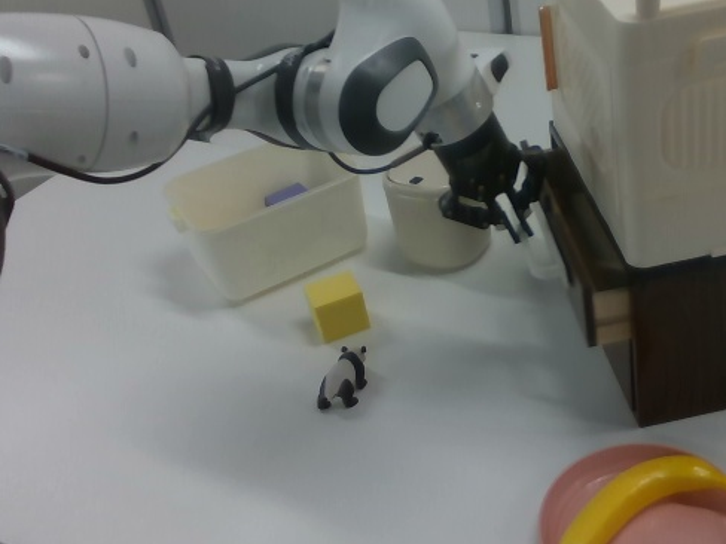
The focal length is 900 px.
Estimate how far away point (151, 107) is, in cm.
61.1
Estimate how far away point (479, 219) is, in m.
0.99
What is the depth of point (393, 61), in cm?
78.0
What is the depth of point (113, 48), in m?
0.60
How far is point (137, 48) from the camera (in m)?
0.61
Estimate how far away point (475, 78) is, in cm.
87.3
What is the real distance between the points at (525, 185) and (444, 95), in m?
0.19
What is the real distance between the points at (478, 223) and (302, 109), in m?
0.27
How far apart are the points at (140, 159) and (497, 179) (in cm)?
41.7
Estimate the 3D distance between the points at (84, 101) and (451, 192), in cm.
45.3
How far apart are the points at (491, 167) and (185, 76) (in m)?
0.36
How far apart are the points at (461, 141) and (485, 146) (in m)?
0.03
